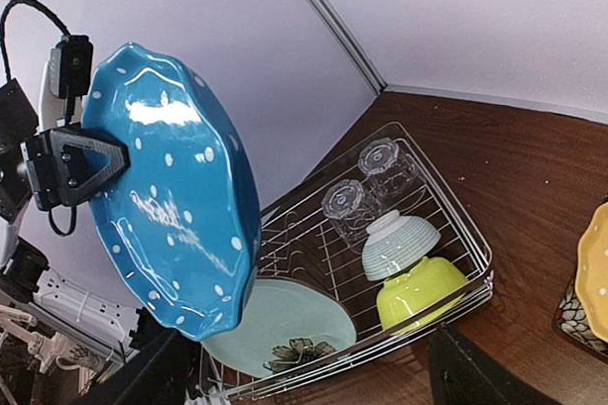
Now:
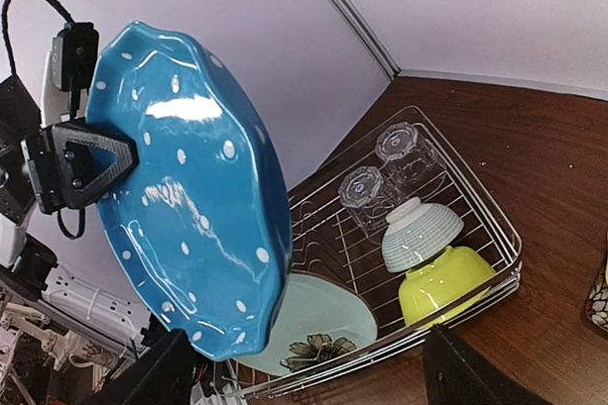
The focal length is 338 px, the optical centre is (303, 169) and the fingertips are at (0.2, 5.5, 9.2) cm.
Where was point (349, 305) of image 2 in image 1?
[330, 311]
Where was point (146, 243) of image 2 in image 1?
[134, 238]
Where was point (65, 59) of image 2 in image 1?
[63, 69]
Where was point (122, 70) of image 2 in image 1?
[116, 83]
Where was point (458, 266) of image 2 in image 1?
[433, 276]
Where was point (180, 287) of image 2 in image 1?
[164, 277]
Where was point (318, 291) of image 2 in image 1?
[301, 297]
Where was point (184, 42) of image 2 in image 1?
[173, 64]
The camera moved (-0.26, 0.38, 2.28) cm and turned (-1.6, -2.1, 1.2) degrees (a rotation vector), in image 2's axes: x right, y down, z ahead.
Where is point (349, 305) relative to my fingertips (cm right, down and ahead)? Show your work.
In image 1: (330, 311)
Lens distortion: small
Corrected for the turn = (330, 311) rotated by (1.6, 2.1, -1.2) degrees = (345, 300)
Disparity in y = 300 - 305 = -5 px, too small to triangulate
Estimated depth ≈ 33.3 cm
Right of the camera ≈ 4.9 cm
Down from the camera ≈ 14.4 cm
Offset = (right, down, depth) - fingertips = (4.9, 14.4, 33.3) - (0.2, 5.5, 9.2) = (4.7, 8.9, 24.1) cm
Would closing now pinch that exact spot? no
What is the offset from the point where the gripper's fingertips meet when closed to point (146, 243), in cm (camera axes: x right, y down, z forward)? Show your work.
In image 1: (134, 238)
Lens distortion: too large to triangulate
Estimated depth ≈ 22.1 cm
Right of the camera ≈ -11.3 cm
Down from the camera ≈ 5.3 cm
Offset = (right, down, depth) - fingertips = (-11.3, 5.3, 22.1) - (0.2, 5.5, 9.2) = (-11.5, -0.2, 12.9) cm
Would closing now pinch that exact spot? no
